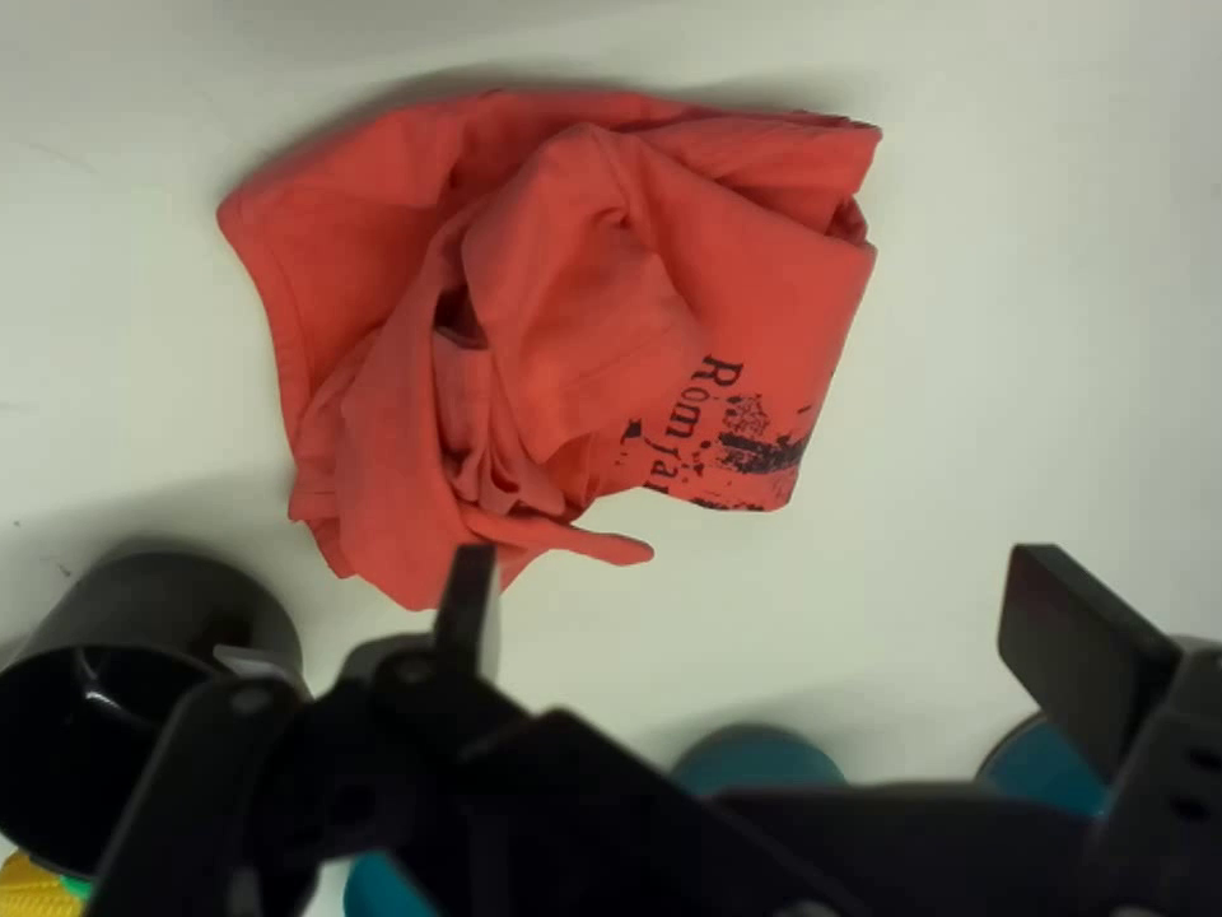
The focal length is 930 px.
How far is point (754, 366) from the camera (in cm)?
35.6
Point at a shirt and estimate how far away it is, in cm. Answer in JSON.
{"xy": [572, 293], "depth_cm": 32.3}
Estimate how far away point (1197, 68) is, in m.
0.39
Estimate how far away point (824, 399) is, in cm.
38.1
